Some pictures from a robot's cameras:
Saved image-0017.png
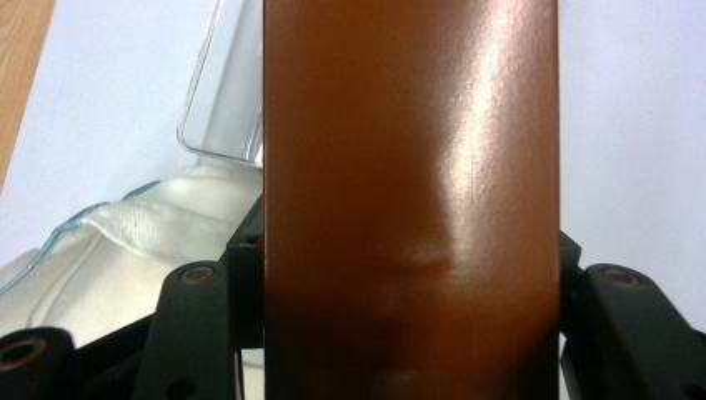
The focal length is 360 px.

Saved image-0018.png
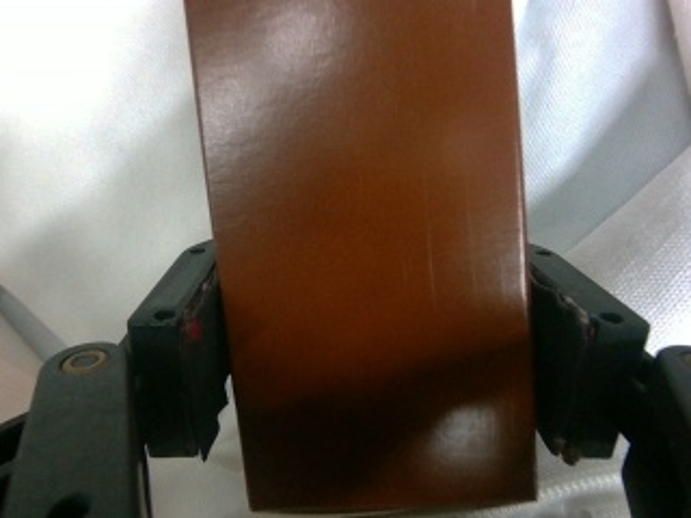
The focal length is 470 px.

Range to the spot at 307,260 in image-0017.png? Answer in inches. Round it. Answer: About 3in.
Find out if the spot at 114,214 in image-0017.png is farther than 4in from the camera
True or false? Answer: True.
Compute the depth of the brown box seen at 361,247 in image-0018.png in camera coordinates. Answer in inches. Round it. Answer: About 3in.
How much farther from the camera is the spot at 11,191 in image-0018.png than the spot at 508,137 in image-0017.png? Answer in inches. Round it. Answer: 3in.
